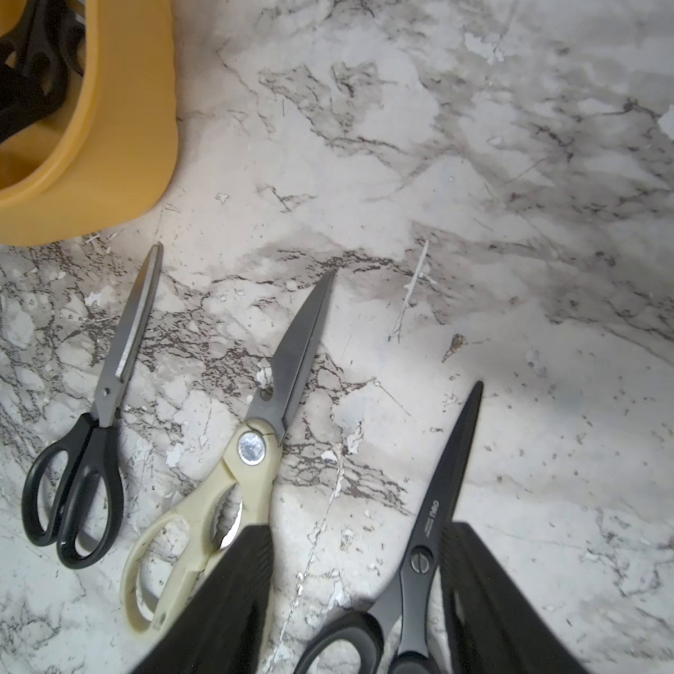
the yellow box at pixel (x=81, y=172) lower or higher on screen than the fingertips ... higher
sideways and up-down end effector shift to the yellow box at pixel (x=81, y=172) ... left 10.8 cm / up 7.4 cm
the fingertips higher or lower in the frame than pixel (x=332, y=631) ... higher
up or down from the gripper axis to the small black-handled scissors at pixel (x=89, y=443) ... down
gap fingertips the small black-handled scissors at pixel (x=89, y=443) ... 17.2 cm
